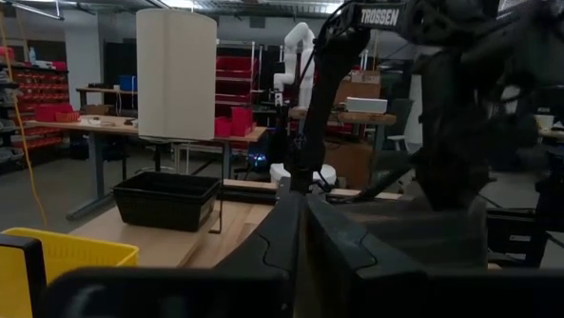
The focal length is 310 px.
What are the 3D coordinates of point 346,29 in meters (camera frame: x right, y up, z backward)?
(0.112, 0.223, -0.532)

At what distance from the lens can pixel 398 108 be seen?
301.5 centimetres

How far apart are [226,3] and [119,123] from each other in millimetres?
2695

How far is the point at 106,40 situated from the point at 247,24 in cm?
219.4

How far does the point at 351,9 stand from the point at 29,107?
4.246m

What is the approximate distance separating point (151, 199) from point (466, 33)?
532 mm

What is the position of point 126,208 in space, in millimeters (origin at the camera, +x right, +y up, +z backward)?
(-286, -90, -561)

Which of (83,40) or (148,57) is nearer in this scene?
(148,57)

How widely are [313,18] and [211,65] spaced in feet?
14.315

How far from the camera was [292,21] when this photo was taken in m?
4.595

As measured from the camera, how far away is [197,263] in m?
0.500

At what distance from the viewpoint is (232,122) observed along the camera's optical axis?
234.9 centimetres

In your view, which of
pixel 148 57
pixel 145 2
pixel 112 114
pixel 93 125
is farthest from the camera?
pixel 145 2

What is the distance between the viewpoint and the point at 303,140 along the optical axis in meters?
0.698

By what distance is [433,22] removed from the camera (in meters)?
0.358

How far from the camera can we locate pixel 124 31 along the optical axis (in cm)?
462.5

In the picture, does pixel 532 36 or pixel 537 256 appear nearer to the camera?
pixel 532 36

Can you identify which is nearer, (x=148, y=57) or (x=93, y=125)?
(x=148, y=57)

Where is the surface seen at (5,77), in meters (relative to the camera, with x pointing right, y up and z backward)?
(-3.085, 0.906, -3.344)

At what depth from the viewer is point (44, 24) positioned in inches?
180.74

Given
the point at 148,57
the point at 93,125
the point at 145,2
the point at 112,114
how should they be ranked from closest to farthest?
the point at 148,57 < the point at 93,125 < the point at 112,114 < the point at 145,2

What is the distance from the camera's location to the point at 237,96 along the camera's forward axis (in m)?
3.668

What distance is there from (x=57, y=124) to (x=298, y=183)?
8.602 feet
